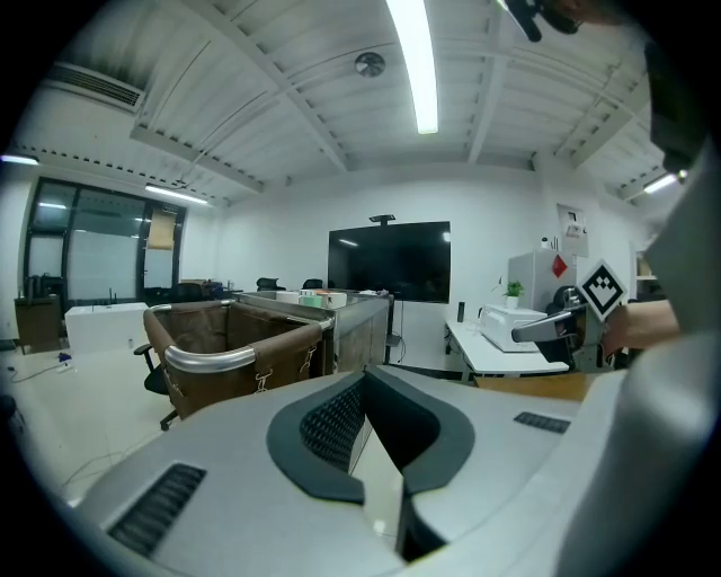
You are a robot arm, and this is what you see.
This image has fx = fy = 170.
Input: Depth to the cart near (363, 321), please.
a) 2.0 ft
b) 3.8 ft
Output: a
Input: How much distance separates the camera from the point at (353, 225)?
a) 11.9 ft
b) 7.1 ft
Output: b
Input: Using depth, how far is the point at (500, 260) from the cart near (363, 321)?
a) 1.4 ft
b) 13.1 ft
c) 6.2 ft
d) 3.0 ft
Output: c
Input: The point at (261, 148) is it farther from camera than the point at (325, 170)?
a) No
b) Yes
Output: a
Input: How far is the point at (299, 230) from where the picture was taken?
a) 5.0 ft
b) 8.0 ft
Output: b
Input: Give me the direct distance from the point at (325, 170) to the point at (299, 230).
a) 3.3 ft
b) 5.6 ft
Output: a
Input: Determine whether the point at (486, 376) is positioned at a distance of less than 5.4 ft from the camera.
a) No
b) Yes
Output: b
